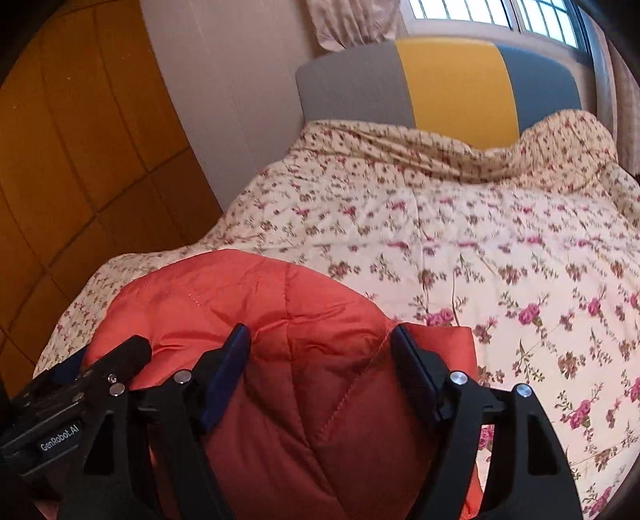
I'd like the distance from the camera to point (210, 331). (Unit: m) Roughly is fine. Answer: Roughly 0.12m from the viewpoint.
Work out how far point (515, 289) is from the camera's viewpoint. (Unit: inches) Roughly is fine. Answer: It's 7in away.
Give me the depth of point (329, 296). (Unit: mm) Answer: The camera is 127mm from point (329, 296).
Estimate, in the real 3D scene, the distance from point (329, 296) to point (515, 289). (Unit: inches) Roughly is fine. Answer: Close to 8in.
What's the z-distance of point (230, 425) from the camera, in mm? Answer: About 79mm from the camera.
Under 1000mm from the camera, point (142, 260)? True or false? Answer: true
